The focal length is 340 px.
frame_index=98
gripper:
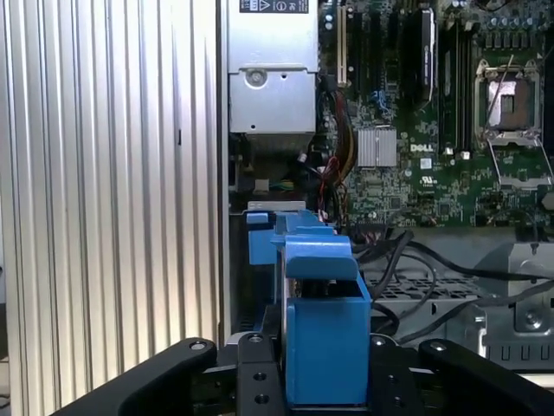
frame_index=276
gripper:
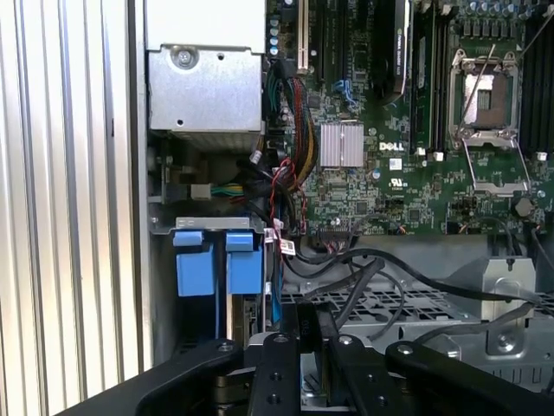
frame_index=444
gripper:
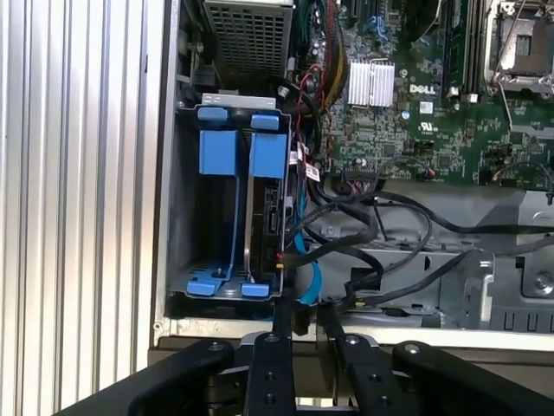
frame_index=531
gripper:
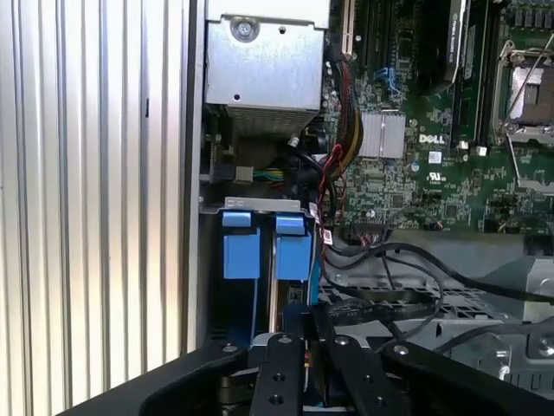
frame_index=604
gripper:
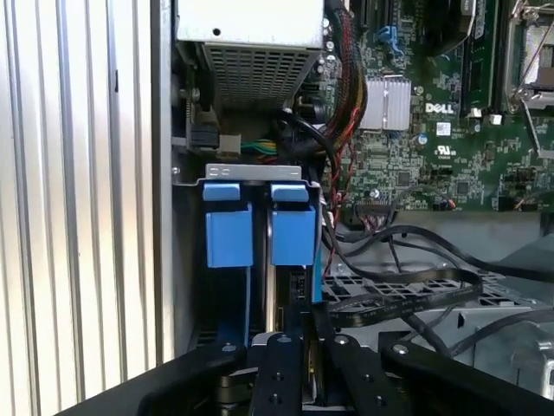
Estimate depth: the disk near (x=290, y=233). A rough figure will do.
Around 16 centimeters
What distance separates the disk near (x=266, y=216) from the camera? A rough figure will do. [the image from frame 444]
Around 21 centimeters
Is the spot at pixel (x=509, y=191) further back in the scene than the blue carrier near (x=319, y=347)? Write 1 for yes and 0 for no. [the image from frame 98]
1
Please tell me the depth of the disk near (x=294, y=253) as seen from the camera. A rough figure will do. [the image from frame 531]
Around 20 centimeters
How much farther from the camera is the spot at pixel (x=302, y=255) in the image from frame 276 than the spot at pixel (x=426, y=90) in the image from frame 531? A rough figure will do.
5 centimeters
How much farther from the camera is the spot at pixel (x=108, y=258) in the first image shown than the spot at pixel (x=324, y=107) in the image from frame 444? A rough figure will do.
11 centimeters
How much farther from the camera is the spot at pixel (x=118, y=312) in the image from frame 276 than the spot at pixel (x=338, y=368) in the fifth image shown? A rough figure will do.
26 centimeters
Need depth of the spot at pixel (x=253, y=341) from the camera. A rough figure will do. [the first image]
Around 11 centimeters
